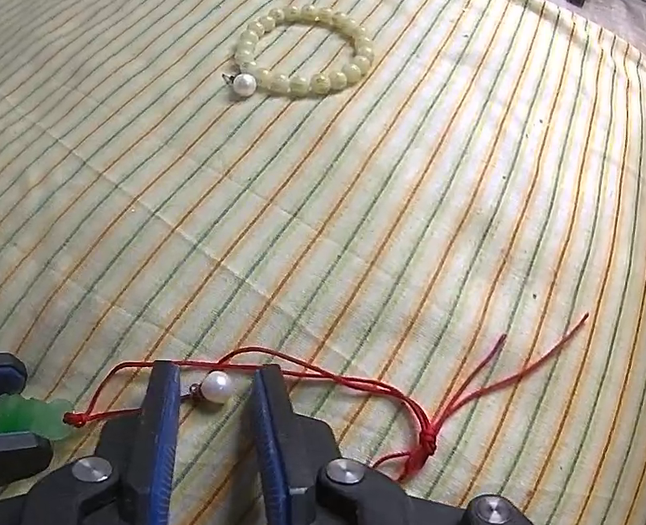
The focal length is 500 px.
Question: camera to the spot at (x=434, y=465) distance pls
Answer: 0.120 m

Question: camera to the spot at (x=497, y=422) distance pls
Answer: 0.127 m

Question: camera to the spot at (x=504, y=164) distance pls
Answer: 0.171 m

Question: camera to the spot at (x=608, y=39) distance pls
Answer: 0.225 m

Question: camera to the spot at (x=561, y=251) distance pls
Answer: 0.154 m

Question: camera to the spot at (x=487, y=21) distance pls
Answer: 0.217 m

